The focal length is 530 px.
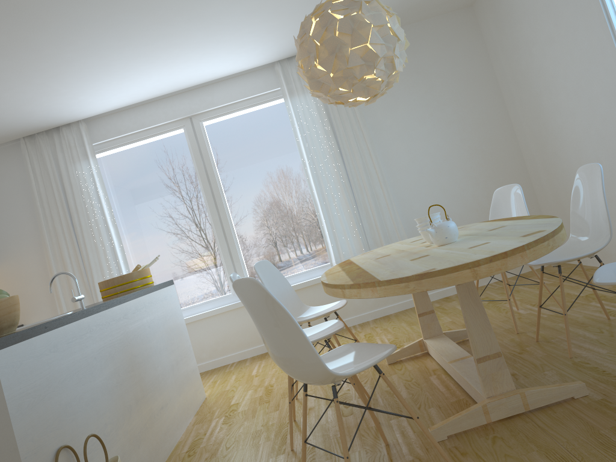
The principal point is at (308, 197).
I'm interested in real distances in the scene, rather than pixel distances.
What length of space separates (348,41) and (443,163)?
2.83 meters

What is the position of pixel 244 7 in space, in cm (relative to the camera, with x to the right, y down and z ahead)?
(-47, -139, 391)

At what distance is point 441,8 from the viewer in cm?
521

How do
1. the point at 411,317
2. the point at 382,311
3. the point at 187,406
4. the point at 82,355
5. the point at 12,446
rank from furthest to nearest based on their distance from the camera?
the point at 382,311 → the point at 411,317 → the point at 187,406 → the point at 82,355 → the point at 12,446

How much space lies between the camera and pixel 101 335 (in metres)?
2.66

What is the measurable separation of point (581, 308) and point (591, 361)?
0.98 meters

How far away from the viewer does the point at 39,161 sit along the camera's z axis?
17.2 feet

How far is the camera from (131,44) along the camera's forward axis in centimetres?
394

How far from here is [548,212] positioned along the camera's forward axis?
511 centimetres

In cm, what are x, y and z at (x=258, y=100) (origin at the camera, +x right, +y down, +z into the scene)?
(-50, -98, 540)

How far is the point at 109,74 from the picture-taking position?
14.3 feet

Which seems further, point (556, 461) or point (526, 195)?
point (526, 195)

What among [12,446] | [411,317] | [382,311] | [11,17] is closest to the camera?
[12,446]

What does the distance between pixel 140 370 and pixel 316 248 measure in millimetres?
2576

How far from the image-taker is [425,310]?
351cm

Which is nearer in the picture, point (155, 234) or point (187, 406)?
point (187, 406)

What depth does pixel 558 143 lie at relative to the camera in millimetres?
4533

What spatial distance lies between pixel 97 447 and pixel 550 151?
4167 mm

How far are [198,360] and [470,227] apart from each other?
3.12 m

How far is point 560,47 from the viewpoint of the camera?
407 centimetres

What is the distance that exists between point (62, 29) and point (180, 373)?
7.94ft

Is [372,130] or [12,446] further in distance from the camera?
[372,130]

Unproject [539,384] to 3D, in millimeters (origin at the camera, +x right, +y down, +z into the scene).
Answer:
(1081, 870, 2482)
